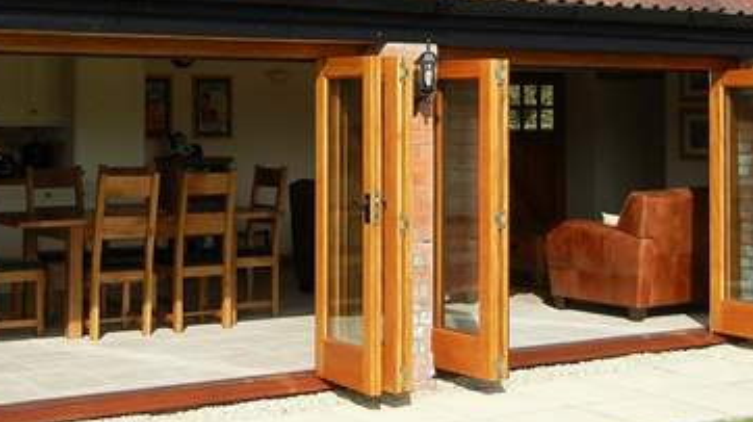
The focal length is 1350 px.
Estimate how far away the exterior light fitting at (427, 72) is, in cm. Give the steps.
Endpoints: (426, 43), (425, 102)
Actual span ≈ 33.9 cm
Apparent span = sqrt((426 - 425)^2 + (102 - 43)^2) = 59 px
Distance = focal length * actual span / apparent span = 1350 * 33.9 / 59 = 775.7 cm
